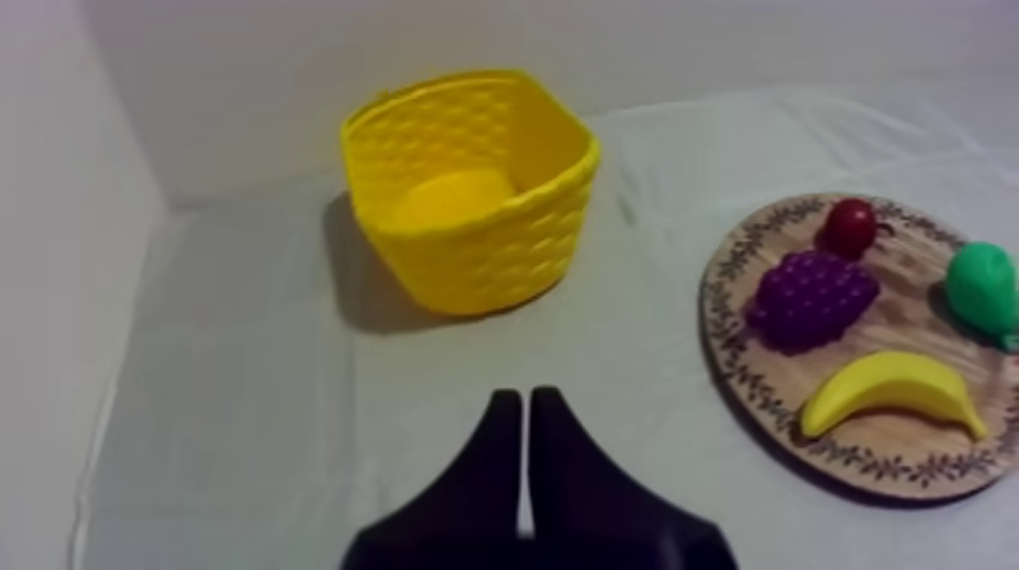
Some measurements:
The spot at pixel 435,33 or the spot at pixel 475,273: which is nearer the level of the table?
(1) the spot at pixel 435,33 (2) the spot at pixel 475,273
(2) the spot at pixel 475,273
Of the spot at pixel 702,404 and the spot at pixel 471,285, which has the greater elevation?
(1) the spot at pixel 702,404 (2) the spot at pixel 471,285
(2) the spot at pixel 471,285
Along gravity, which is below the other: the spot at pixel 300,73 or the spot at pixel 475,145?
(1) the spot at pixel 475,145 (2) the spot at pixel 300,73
(1) the spot at pixel 475,145
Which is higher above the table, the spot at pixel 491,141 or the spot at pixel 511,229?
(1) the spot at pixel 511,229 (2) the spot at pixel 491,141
(1) the spot at pixel 511,229
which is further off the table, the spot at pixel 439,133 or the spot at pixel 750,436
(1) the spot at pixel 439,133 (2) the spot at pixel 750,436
(1) the spot at pixel 439,133
